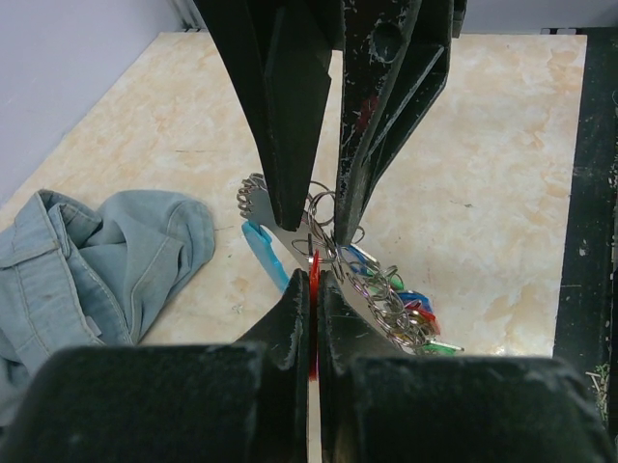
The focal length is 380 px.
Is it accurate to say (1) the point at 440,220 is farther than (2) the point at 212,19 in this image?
Yes

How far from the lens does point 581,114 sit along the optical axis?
407 millimetres

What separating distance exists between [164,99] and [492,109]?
0.479 metres

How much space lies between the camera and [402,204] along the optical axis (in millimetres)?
388

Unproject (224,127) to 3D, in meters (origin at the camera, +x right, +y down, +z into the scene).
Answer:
(-0.124, -0.145, 0.524)

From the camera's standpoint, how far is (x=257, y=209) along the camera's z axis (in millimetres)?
175

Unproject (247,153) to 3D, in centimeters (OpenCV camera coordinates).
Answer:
(-8.5, -10.0, 48.4)

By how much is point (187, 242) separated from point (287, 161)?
0.299 meters

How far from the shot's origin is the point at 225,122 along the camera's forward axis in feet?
1.739

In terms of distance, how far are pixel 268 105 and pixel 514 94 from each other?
0.417 meters

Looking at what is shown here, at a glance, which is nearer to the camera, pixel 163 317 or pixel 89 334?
pixel 89 334

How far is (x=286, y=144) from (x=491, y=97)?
15.53 inches

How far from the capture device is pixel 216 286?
38.7 cm

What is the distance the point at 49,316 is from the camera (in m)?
0.316

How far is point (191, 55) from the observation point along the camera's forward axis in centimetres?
65.4

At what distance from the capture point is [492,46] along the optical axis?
485 mm

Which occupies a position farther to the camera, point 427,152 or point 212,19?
point 427,152

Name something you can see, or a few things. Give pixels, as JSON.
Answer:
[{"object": "keyring", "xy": [263, 250]}]
